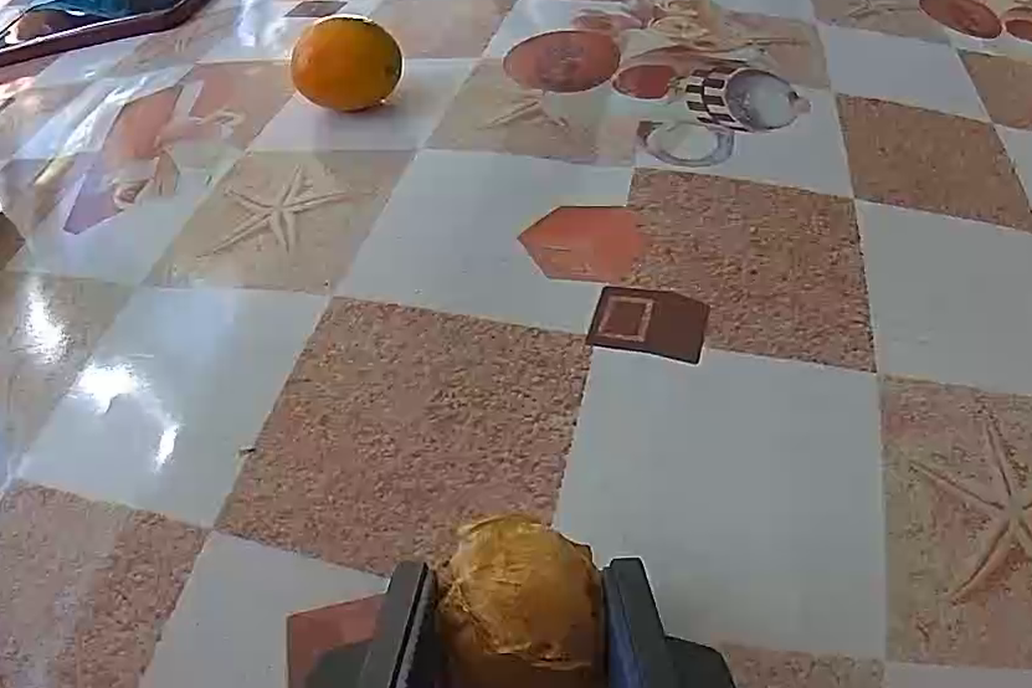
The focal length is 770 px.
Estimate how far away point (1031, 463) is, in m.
0.137
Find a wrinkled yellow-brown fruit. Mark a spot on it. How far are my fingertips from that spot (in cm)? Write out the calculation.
Where the fingertips would meet: at (526, 599), depth ~ 12.9 cm
Wrinkled yellow-brown fruit: at (522, 612), depth ~ 10.1 cm
Forward = object depth - fingertip depth = 10.1 - 12.9 = -2.8 cm
Right of the fingertips ~ -0.1 cm
Down from the fingertips ~ -0.6 cm
Distance = sqrt(forward**2 + right**2 + down**2) = sqrt((-2.8)**2 + (-0.1)**2 + (-0.6)**2) = 2.9 cm
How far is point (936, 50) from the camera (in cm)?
25.9
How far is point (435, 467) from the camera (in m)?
0.149
